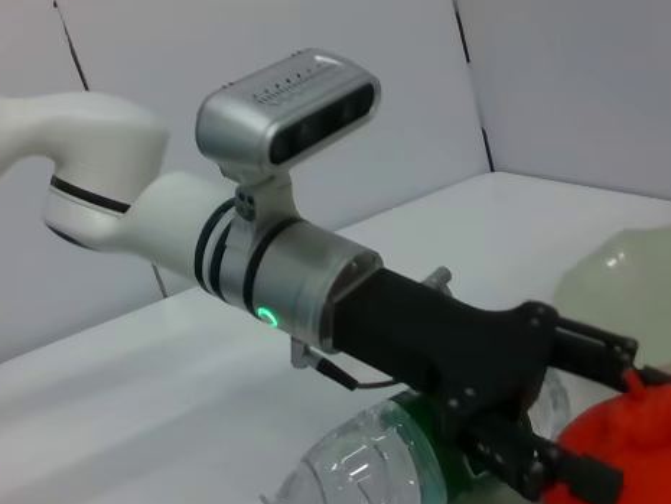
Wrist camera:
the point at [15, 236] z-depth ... 0.835 m.
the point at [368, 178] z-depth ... 0.958 m.
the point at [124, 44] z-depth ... 0.830 m.
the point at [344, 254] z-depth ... 0.412 m.
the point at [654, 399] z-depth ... 0.363 m.
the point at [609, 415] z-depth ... 0.366 m.
